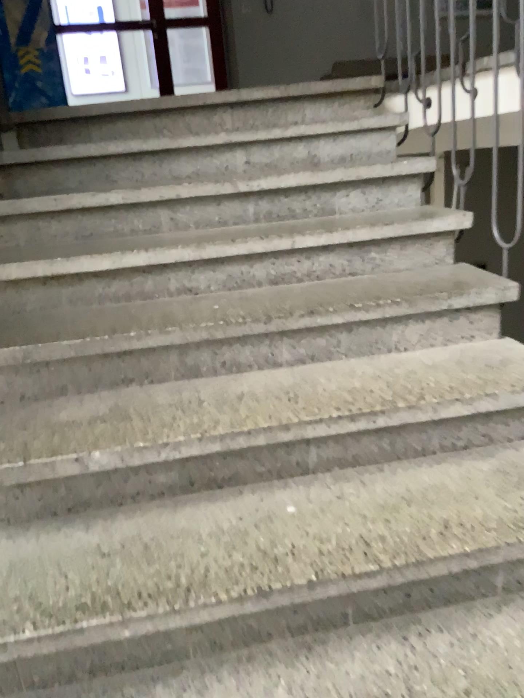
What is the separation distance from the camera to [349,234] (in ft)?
5.87

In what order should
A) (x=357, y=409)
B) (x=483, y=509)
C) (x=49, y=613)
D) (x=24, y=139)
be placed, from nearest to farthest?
(x=49, y=613)
(x=483, y=509)
(x=357, y=409)
(x=24, y=139)

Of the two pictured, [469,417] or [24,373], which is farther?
[24,373]

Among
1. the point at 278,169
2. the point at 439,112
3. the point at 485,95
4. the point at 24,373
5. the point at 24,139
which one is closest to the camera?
the point at 24,373

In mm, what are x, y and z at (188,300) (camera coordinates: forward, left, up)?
(1736, 214, 122)

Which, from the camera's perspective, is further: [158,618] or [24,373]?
[24,373]

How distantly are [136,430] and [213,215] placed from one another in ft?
3.09

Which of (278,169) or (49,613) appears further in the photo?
(278,169)

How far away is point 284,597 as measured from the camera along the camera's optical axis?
104 centimetres

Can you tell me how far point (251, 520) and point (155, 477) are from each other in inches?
9.4

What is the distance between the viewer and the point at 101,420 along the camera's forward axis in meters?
1.39

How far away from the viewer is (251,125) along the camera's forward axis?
229 centimetres

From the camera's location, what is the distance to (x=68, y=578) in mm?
1097

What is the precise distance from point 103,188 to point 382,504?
154cm

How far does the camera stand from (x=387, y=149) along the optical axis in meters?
2.27

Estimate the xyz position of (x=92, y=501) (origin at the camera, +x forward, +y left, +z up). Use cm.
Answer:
(130, 37, -35)

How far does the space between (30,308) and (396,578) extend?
4.16ft

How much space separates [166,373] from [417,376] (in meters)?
0.65

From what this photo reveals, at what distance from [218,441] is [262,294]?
0.54 m

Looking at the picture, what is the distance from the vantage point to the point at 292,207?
2.04 m

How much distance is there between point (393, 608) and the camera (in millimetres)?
1142

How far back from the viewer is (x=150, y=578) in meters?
1.07

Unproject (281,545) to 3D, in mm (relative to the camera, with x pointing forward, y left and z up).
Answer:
(1131, -39, -393)
